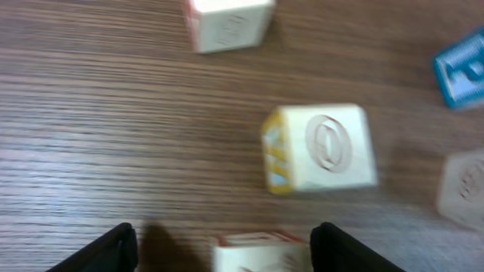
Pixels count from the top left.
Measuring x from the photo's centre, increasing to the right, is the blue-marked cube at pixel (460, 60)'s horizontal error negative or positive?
positive
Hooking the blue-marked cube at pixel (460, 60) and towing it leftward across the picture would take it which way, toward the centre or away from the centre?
toward the centre
